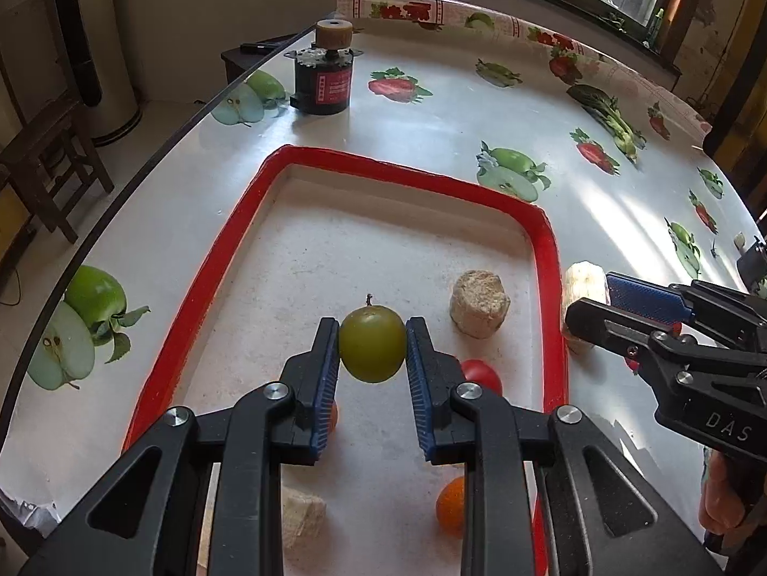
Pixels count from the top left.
- Using a depth slice that isolates whichever of the green grape-like fruit at pixel x=371, y=331 and the cork is nearer, would the slice contain the cork? Answer in JSON.
- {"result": "no"}
- Which of the cork or the red tomato at pixel x=476, y=371 could be slid left, as the camera sees it, without getting any closer to the other? Answer in JSON.
- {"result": "the cork"}
- If someone said the red tomato at pixel x=476, y=371 is to the right of the cork in this photo, would they be right? Answer in JSON.
- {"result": "yes"}
- At a constant speed, which of the green grape-like fruit at pixel x=371, y=331 or the cork would the camera reach later if heading straight for it? Answer in JSON.
- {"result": "the cork"}
